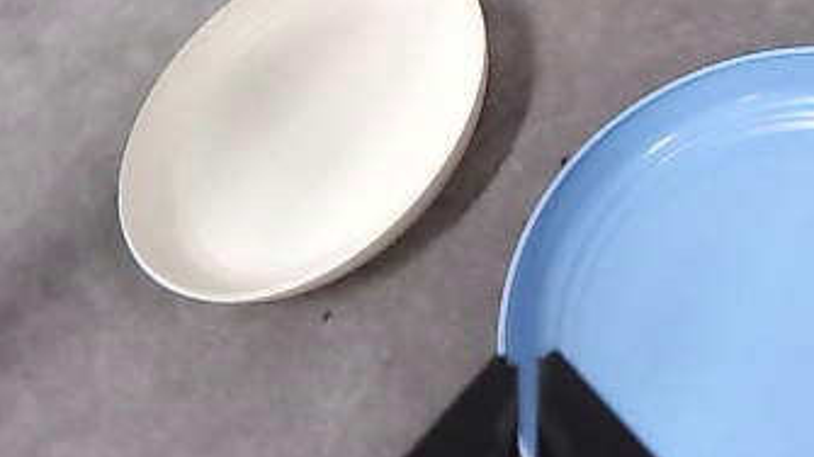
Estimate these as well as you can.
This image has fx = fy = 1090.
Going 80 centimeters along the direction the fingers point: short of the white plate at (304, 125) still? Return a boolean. False
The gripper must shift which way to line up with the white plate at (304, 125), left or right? Left, that's it.
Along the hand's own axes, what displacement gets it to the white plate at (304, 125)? Move the gripper 10.7 centimeters to the left, 12.2 centimeters down and 39.9 centimeters forward.
